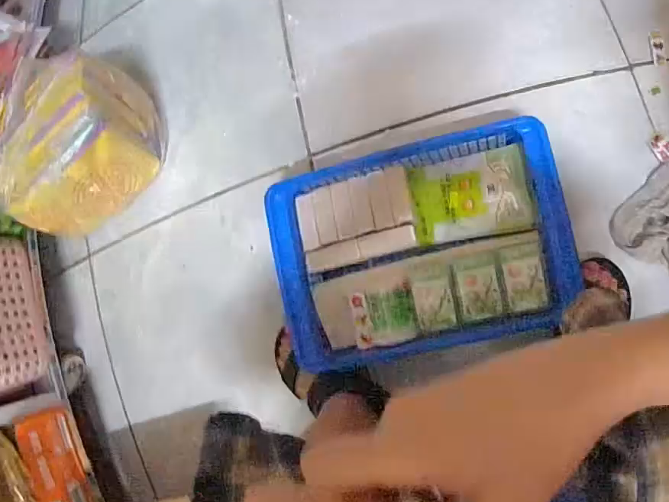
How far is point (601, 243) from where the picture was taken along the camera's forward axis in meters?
0.553

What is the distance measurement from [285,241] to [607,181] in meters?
0.450

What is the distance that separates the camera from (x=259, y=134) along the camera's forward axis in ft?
2.423

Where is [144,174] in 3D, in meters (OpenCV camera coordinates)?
(-0.340, -0.136, 0.771)

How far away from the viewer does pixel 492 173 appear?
0.566 metres

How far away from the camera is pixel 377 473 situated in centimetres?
14.2

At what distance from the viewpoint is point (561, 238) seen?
49.9 cm

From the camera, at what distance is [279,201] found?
2.070 ft

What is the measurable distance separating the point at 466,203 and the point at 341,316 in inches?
8.84

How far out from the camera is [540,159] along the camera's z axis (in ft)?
1.685

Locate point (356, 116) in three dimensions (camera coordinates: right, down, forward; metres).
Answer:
(0.028, -0.204, 0.693)

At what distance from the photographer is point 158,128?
2.548ft

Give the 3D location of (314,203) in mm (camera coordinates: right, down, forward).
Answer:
(-28, -64, 639)

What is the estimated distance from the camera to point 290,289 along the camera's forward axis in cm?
63.3
